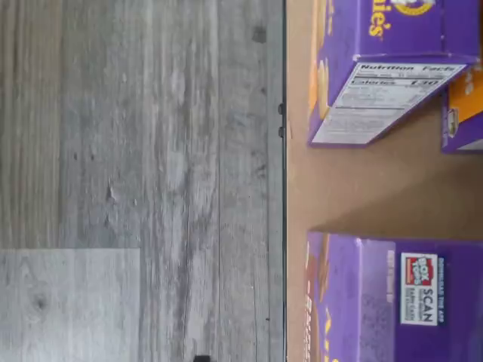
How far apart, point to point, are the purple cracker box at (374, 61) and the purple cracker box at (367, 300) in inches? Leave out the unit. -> 3.5
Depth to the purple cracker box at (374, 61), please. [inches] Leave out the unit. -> 6.8
